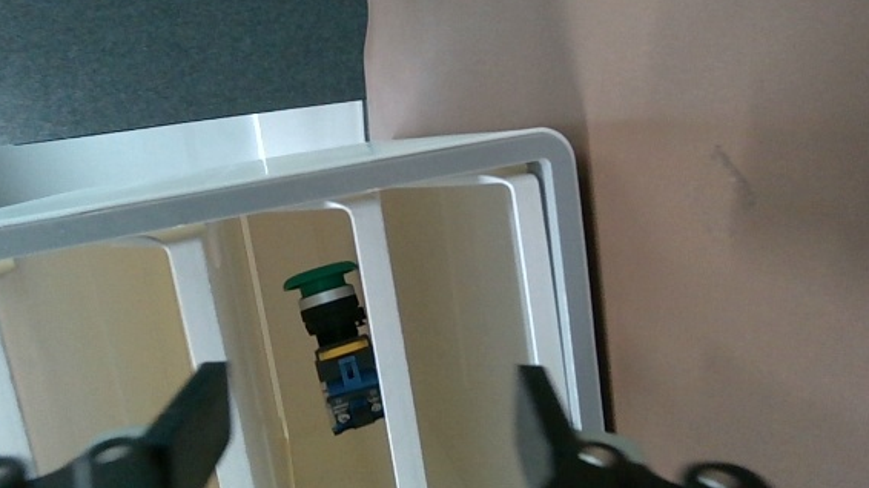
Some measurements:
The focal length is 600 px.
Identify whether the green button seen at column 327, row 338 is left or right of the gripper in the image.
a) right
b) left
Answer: b)
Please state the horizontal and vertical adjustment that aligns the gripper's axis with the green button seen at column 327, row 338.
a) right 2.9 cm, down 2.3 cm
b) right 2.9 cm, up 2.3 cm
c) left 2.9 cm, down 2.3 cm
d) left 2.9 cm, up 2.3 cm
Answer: c)
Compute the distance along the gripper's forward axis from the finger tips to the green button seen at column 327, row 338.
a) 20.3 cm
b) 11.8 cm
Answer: b)
